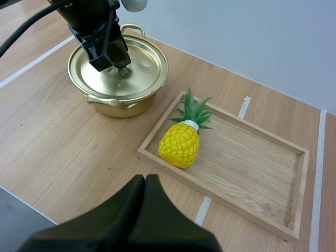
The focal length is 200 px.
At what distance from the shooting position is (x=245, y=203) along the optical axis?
31.3cm

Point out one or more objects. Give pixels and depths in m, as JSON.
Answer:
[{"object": "lid", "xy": [142, 65], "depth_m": 0.367}, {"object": "yellow toy pineapple", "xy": [180, 144], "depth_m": 0.291}, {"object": "wooden tray", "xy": [252, 158], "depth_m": 0.358}]

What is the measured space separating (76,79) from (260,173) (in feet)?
1.122

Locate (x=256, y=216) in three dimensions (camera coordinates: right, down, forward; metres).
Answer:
(0.124, 0.127, 0.288)

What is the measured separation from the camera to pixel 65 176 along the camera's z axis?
314 mm

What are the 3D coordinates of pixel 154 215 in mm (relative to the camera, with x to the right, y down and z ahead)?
(-5, 30, 68)

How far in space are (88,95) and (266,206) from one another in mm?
316

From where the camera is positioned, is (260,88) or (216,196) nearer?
(216,196)

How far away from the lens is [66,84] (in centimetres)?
41.7

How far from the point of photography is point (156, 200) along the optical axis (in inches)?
3.28

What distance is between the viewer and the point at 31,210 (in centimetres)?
28.2

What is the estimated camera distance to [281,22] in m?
0.370

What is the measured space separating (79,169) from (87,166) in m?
0.013

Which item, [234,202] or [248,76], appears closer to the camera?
[234,202]

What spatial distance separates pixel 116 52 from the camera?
11.54 inches

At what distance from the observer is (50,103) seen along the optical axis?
0.386 m

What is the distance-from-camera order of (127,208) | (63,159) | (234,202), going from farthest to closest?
(63,159)
(234,202)
(127,208)

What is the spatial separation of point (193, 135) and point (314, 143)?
10.53 inches
